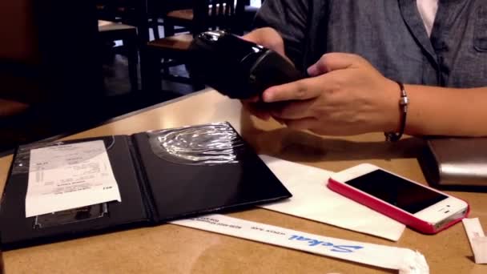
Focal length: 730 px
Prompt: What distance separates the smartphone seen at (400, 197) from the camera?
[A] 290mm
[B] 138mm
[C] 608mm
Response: C

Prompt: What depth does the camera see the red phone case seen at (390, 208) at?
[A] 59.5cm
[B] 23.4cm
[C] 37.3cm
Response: A

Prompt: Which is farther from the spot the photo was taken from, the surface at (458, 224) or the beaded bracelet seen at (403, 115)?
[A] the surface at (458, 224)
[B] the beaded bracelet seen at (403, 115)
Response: B

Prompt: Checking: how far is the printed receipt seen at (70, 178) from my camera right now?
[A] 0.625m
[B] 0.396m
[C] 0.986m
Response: A

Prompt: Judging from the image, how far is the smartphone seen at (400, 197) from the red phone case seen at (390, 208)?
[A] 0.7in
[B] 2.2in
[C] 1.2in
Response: A

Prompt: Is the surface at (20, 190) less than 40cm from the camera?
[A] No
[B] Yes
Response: A

